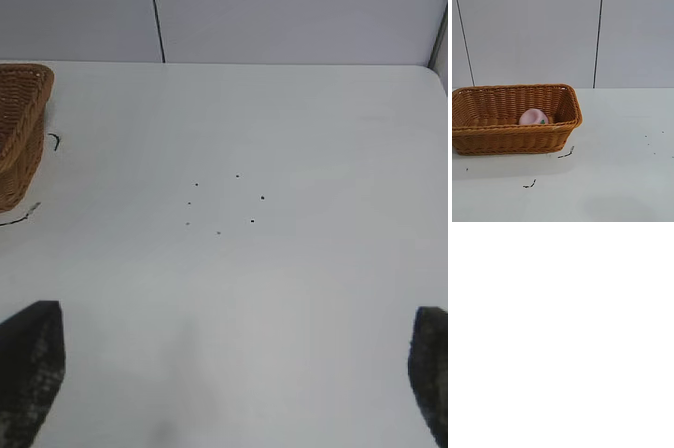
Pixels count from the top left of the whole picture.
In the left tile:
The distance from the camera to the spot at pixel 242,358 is 14.9 inches.
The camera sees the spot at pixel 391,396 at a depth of 13.9 inches.
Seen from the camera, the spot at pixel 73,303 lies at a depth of 16.4 inches.
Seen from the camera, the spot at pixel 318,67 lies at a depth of 27.1 inches.
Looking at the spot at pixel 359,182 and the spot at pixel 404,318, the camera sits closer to the spot at pixel 404,318.
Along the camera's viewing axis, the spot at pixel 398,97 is 24.9 inches out.
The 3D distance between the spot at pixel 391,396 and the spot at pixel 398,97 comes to 16.6 inches.
